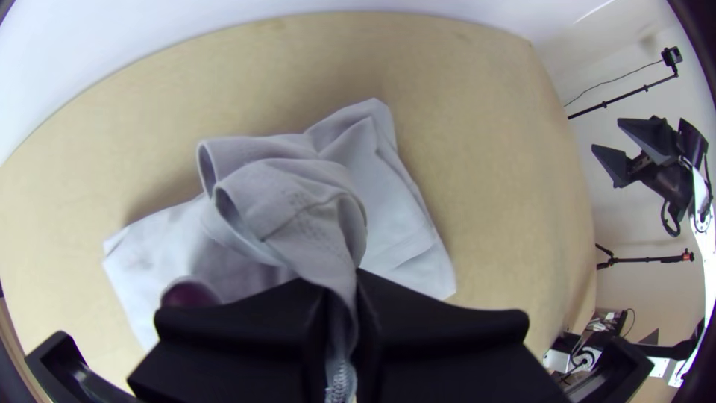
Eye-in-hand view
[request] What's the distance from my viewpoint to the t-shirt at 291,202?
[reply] 98 mm
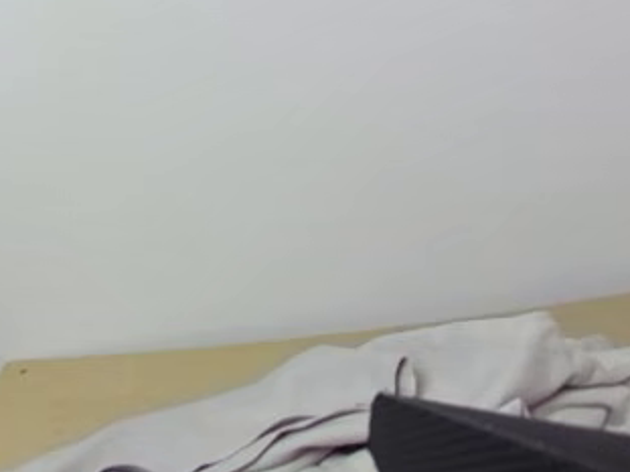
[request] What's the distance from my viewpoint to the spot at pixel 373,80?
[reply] 543 mm
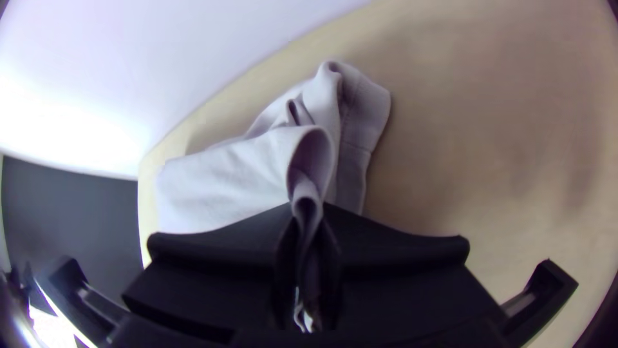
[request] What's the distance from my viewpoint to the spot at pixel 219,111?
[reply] 225 mm
